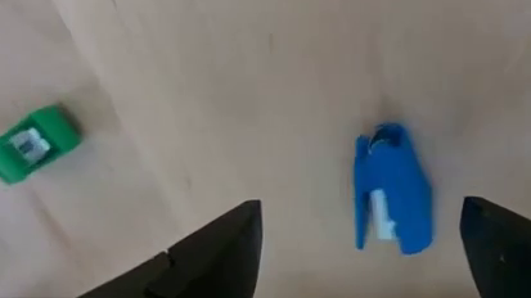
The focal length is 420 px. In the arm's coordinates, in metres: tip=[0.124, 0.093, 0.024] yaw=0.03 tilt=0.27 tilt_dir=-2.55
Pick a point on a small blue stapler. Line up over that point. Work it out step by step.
Small blue stapler: pixel (391, 185)
Spot straight below the gripper: (370, 179)
Gap right in the picture ≈ 0.007 m
Gap up in the picture ≈ -0.001 m
Picture right, in the arm's axes = (cos(yaw), sin(yaw)) = (cos(0.03), sin(0.03)) = (1.000, 0.030)
Picture up, in the arm's axes = (-sin(yaw), cos(yaw)) = (-0.030, 1.000)
Move = gap right × picture right + gap up × picture up = 0.007 × (1.000, 0.030) + (-0.001) × (-0.030, 1.000) = (0.007, -0.001) m
Goal = tip + move = (0.124, 0.093) + (0.007, -0.001) = (0.131, 0.092) m
Distance to move = √(0.007² + (-0.001)²) = 0.007 m
Lined up to begin with (within 0.02 m)? 0.007 < 0.02, so yes
